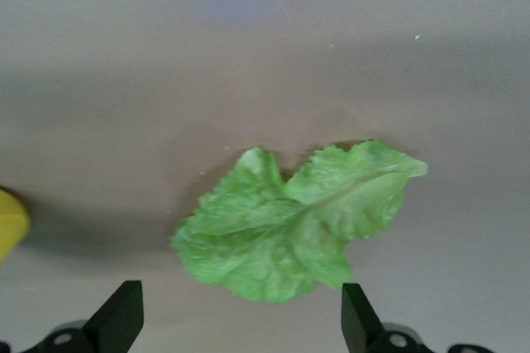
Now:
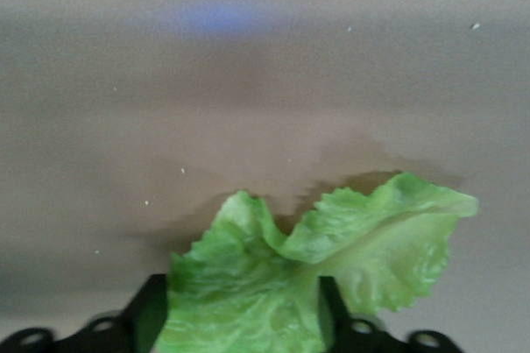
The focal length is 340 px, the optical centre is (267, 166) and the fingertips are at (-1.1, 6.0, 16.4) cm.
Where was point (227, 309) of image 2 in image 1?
[239, 237]
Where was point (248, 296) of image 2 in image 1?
[256, 228]
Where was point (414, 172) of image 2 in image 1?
[381, 141]
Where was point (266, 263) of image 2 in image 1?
[272, 203]
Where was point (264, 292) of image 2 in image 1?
[268, 227]
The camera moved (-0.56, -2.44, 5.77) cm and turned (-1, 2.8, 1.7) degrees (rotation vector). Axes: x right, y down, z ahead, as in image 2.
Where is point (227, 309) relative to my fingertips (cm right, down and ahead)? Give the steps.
Same point in image 1: (239, 237)
Lens distortion: small
Without the rotation = (239, 237) rotated by (1, -2.8, -1.7) degrees = (224, 232)
Parallax in y = 232 - 309 = -77 px
Pixels from centre = 232 - 166 = 66 px
Depth = (focal length * move down - pixels from centre * move ahead) / parallax = (340 * (-2.44) - 66 * 5.77) / (-77) = (-829.6 - 380.82) / (-77) = -1210.42 / (-77) = 15.7 cm
Right of the camera = (x - centre x) * depth / focal length = (227 - 267) * 15.7 / 340 = -1.8 cm
Down from the camera = (y - centre y) * depth / focal length = (309 - 166) * 15.7 / 340 = 6.6 cm
From the fingertips = (right, down, depth) - fingertips = (-1.8, 6.6, 15.7) - (-1.1, 6.0, 16.4) = (-0.7, 0.6, -0.7) cm
Would closing now pinch that exact spot? yes
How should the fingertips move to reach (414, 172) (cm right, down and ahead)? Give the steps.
Same point in image 1: (381, 141)
Lens distortion: small
Without the rotation = (381, 141) rotated by (1, -2.8, -1.7) degrees = (362, 132)
Parallax in x = 362 - 414 = -52 px
Pixels from centre = 362 - 267 = 95 px
Depth = (focal length * move right - pixels from centre * move ahead) / parallax = (340 * (-0.56) - 95 * 5.77) / (-52) = (-190.4 - 548.15) / (-52) = -738.55 / (-52) = 14.2 cm
Right of the camera = (x - centre x) * depth / focal length = (414 - 267) * 14.2 / 340 = 6.1 cm
Down from the camera = (y - centre y) * depth / focal length = (172 - 166) * 14.2 / 340 = 0.3 cm
From the fingertips = (right, down, depth) - fingertips = (6.1, 0.3, 14.2) - (-1.1, 6.0, 16.4) = (7.2, -5.7, -2.2) cm
Would closing now pinch that exact spot? no
